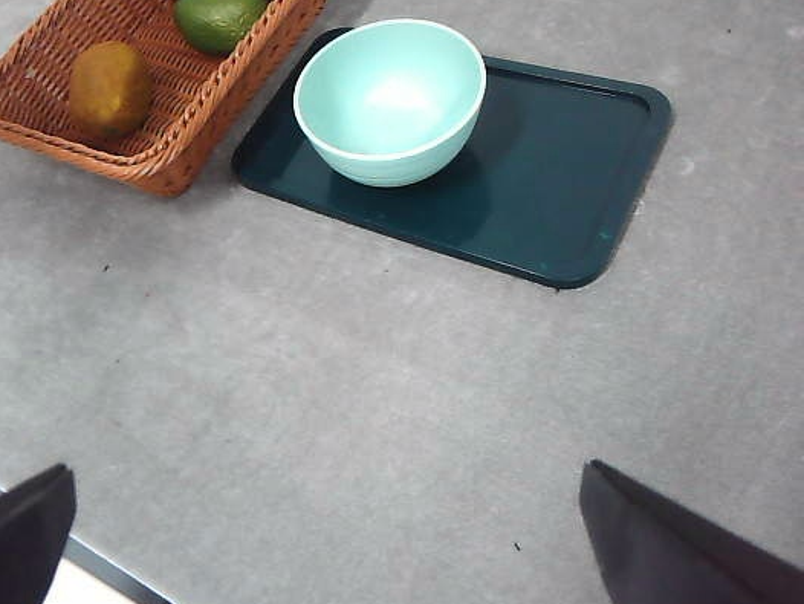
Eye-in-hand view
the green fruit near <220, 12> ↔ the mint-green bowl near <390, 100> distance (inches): 5.7
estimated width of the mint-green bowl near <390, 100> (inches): 4.7
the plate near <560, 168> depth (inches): 17.4
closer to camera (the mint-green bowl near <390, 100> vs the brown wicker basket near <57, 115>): mint-green bowl
